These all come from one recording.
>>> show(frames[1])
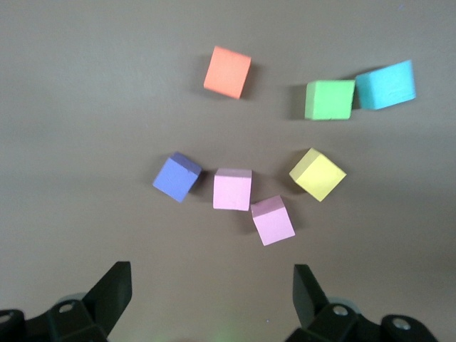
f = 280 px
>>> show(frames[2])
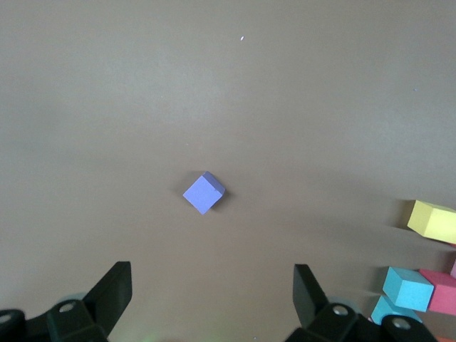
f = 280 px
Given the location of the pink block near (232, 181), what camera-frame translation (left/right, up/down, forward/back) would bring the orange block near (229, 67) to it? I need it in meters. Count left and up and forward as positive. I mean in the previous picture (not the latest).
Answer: (-0.005, -0.181, +0.045)
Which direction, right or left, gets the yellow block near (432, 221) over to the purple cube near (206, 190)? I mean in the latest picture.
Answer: left
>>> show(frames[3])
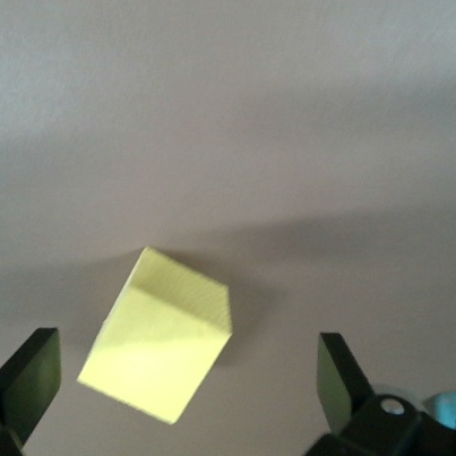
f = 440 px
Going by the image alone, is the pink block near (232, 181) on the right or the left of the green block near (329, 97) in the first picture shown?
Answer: left
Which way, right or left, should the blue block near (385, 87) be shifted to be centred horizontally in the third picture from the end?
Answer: left
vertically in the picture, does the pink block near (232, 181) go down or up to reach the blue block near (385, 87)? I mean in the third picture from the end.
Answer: up
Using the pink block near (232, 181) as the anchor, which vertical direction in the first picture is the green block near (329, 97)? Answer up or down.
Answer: up
